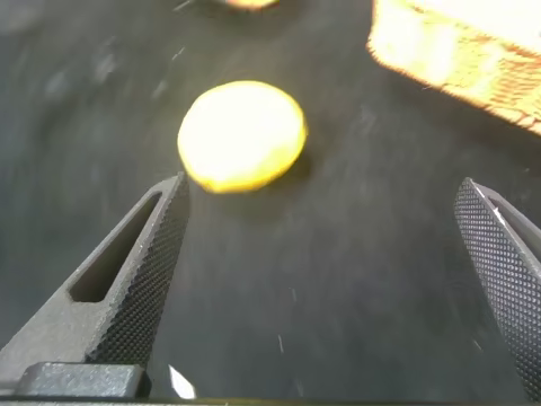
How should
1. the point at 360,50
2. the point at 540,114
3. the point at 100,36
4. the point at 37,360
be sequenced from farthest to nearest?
the point at 100,36 > the point at 360,50 > the point at 540,114 > the point at 37,360

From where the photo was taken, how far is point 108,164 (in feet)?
0.998

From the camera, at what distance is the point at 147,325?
0.308ft

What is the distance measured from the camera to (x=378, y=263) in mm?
229

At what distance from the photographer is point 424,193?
0.236 m

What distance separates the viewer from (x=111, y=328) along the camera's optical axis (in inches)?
3.05

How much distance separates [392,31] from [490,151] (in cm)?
10.6

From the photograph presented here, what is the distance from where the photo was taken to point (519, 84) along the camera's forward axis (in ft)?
0.689

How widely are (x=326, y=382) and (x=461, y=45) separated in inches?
8.61

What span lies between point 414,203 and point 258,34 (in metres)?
0.193

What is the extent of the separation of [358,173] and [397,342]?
0.112 meters

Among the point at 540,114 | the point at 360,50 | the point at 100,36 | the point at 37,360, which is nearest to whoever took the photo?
the point at 37,360

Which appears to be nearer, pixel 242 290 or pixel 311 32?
pixel 242 290

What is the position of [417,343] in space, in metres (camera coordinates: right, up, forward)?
(0.087, -0.083, 0.209)

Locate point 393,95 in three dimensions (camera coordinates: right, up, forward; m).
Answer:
(0.091, 0.079, 0.264)

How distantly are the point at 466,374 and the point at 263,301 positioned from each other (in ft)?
0.416

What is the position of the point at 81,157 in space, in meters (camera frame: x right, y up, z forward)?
(-0.155, 0.038, 0.313)

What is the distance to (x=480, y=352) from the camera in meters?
0.199

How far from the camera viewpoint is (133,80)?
0.327 meters

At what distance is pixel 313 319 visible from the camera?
0.228 m

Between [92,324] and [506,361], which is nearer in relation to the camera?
[92,324]

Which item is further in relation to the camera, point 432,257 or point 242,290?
point 242,290

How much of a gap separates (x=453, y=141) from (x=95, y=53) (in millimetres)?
320
